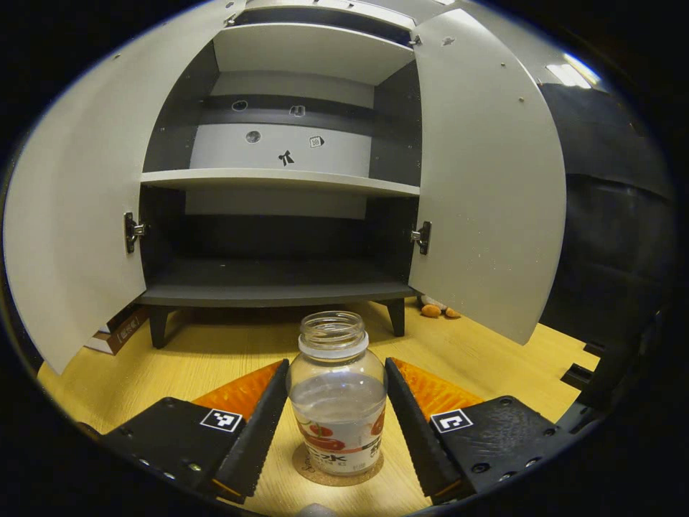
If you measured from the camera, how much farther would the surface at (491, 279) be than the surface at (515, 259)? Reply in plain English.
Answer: Taking the surface at (515, 259) as the reference, the surface at (491, 279) is farther away by 0.03 metres.
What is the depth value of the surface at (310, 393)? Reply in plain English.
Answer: From the viewpoint of this photo, the surface at (310, 393) is 0.10 metres away.
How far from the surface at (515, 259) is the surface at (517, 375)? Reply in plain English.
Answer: The distance from the surface at (517, 375) to the surface at (515, 259) is 0.33 metres.
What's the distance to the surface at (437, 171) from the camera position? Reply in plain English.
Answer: By my estimate, the surface at (437, 171) is 0.32 metres from the camera.
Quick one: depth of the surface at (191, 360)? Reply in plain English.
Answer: The surface at (191, 360) sits 0.29 metres from the camera.
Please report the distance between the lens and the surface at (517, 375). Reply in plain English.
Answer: The surface at (517, 375) lies at roughly 0.31 metres from the camera.
